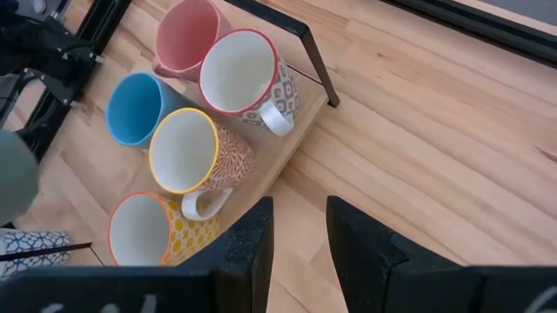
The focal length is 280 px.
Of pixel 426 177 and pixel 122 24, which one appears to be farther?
pixel 122 24

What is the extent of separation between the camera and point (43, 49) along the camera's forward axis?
51.0 cm

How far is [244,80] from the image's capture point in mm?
283

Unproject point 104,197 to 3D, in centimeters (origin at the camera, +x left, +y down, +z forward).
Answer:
(32.4, 7.3, 52.3)

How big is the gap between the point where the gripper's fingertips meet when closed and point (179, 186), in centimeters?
20.6

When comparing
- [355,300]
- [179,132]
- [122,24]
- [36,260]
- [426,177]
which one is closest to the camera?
[355,300]

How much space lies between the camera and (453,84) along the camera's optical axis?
33.3 cm

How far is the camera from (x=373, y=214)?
1.139 feet

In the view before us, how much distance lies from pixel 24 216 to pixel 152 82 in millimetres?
527

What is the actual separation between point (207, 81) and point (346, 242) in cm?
24.7

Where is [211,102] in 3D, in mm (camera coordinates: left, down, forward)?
(64, -56, 277)

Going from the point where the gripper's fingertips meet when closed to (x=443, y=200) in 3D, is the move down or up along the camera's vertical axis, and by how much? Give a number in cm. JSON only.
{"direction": "down", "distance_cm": 2.9}

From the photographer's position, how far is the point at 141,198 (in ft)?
0.960

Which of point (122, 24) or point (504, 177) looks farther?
point (122, 24)

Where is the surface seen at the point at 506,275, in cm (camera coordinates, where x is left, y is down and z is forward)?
(-2.8, 1.4, 3.4)

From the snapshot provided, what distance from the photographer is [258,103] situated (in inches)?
9.91

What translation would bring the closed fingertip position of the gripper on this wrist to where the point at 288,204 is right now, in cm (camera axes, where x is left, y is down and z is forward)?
(-0.5, 4.5, 27.9)

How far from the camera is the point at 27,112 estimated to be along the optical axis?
0.651 meters

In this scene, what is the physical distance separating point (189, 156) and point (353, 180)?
0.669ft

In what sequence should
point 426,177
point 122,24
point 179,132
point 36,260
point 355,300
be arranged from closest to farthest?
1. point 355,300
2. point 179,132
3. point 426,177
4. point 36,260
5. point 122,24

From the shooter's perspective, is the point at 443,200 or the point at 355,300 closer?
the point at 355,300

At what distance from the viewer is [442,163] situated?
32.7 centimetres

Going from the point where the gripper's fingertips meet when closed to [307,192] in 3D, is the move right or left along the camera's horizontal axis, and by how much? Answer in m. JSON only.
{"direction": "right", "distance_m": 0.031}

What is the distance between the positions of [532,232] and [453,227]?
0.071 meters

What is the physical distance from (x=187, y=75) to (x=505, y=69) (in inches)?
14.17

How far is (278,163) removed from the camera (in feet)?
1.167

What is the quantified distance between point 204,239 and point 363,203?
0.197 meters
